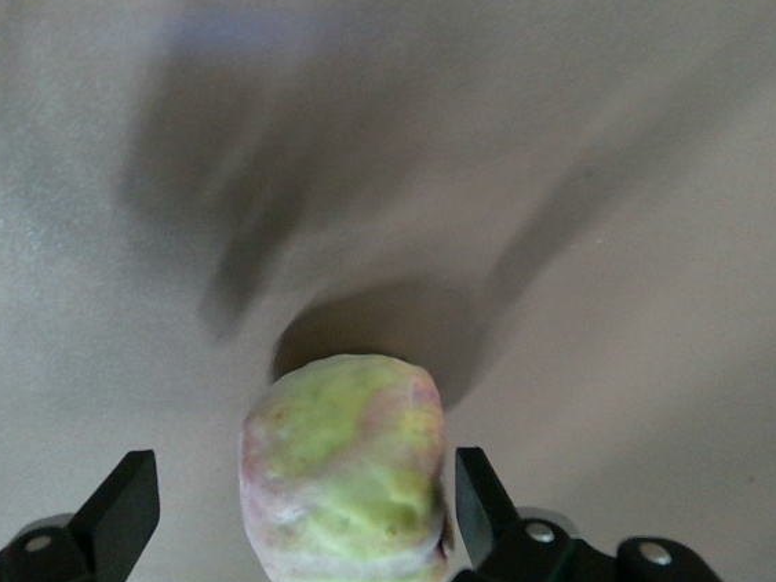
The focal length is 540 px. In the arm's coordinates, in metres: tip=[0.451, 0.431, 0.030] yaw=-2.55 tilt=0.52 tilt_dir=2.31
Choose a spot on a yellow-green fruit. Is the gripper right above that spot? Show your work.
Yellow-green fruit: pixel (346, 479)
Where the gripper would land: (307, 461)
Error right in the picture ~ 0.011 m
Error up in the picture ~ 0.018 m, after correcting for the viewing angle (in raw pixels, the point is below the landing spot)
Picture right, in the arm's axes = (cos(yaw), sin(yaw)) = (cos(-2.55), sin(-2.55)) = (-0.830, -0.558)
Picture up, in the arm's axes = (-sin(yaw), cos(yaw)) = (0.558, -0.830)
Move = error right * picture right + error up * picture up = 0.011 * (-0.830, -0.558) + 0.018 * (0.558, -0.830) = (0.001, -0.021) m
Goal = tip + move = (0.451, 0.431) + (0.001, -0.021) = (0.452, 0.410) m
Distance to move = sqrt(0.001**2 + (-0.021)**2) = 0.021 m
Lined up (within 0.02 m)? 0.021 >= 0.02, so no
